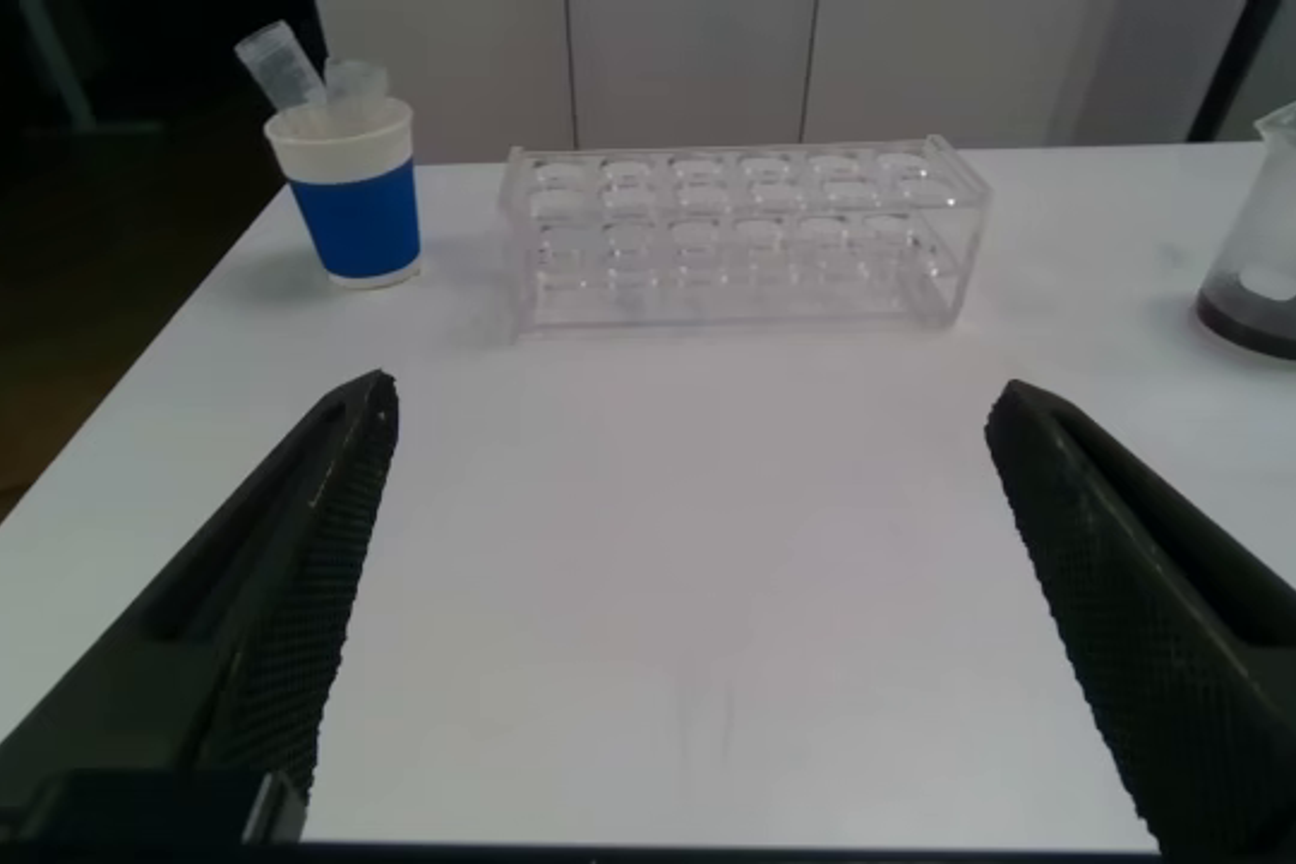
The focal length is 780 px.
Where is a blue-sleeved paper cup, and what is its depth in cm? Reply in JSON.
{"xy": [349, 171], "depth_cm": 40.8}
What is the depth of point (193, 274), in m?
2.07
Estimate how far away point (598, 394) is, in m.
0.38
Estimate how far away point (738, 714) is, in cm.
24.8
